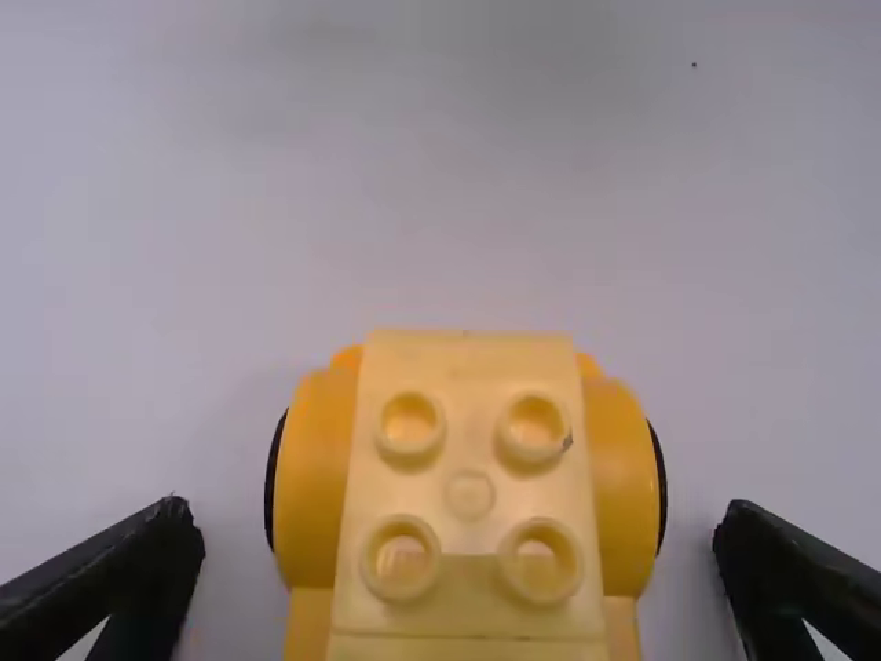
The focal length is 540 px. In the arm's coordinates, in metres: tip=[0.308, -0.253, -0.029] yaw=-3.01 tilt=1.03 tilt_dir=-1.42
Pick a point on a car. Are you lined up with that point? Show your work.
Car: pixel (470, 481)
Spot straight below the gripper: (455, 530)
Gap right in the picture ≈ 0.003 m
Gap up in the picture ≈ -0.001 m
Picture right, in the arm's axes = (cos(yaw), sin(yaw)) = (cos(-3.01), sin(-3.01)) = (-0.991, -0.131)
Picture up, in the arm's axes = (-sin(yaw), cos(yaw)) = (0.131, -0.991)
Move = gap right · picture right + gap up · picture up = 0.003 · (-0.991, -0.131) + (-0.001) · (0.131, -0.991) = (-0.003, 0.001) m
New position = tip + move = (0.308, -0.253) + (-0.003, 0.001) = (0.305, -0.252) m
Length of the move = √((-0.003)² + 0.001²) = 0.003 m
Lined up (within 0.02 m)? 0.003 < 0.02, so yes
